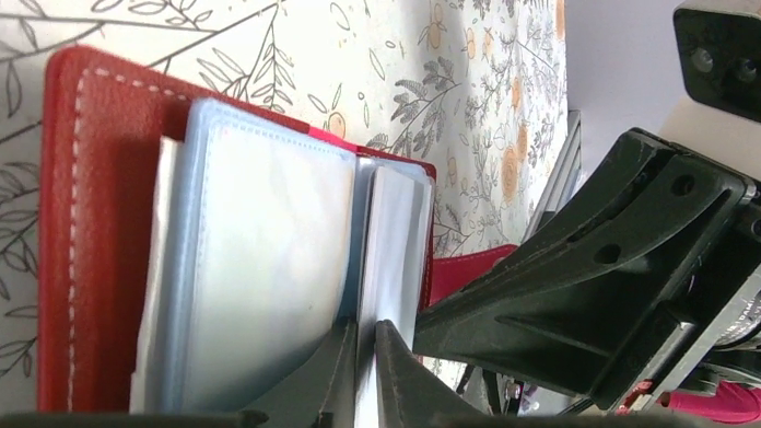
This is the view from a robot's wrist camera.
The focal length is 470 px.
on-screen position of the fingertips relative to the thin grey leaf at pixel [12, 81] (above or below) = below
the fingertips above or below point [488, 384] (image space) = above
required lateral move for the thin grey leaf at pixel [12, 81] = left
